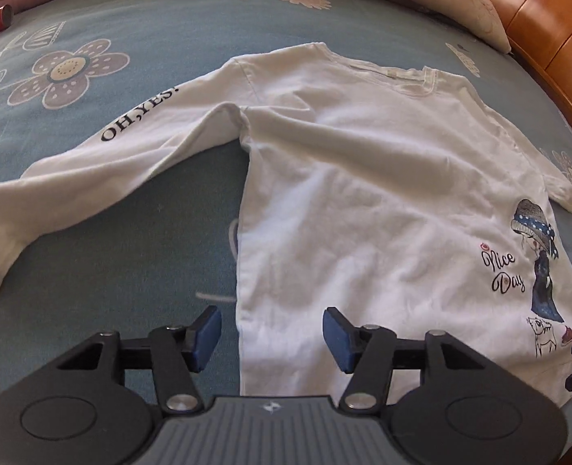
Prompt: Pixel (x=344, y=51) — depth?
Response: Around 38.6 cm

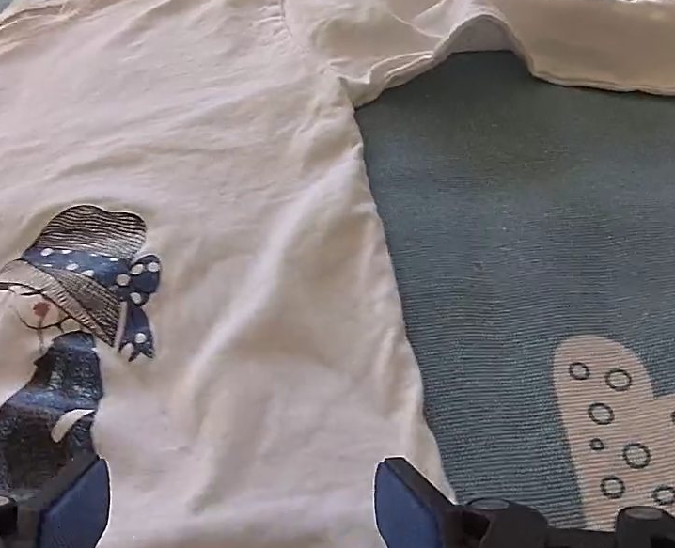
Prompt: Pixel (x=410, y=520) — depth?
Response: Around 11.0 cm

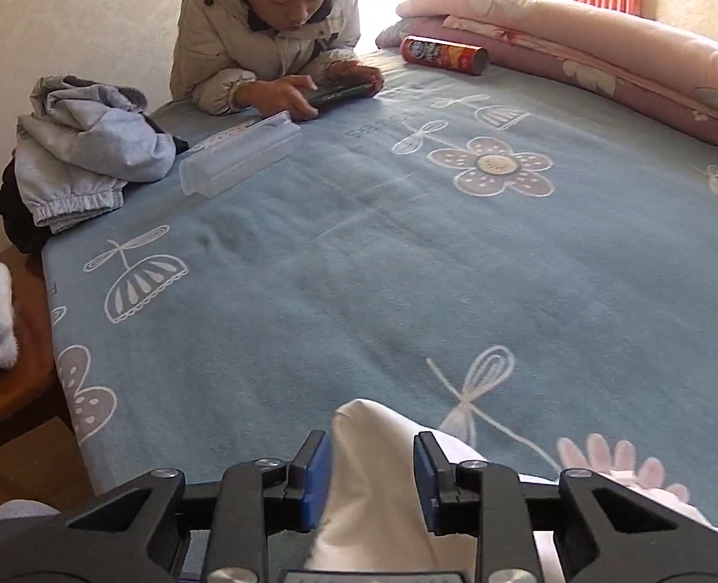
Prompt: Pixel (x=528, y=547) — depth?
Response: Around 6.2 cm

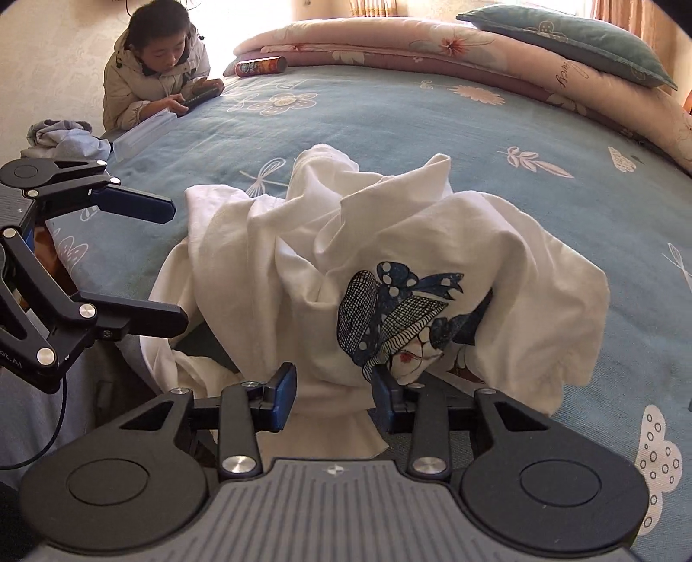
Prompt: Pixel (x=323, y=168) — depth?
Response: Around 18.8 cm

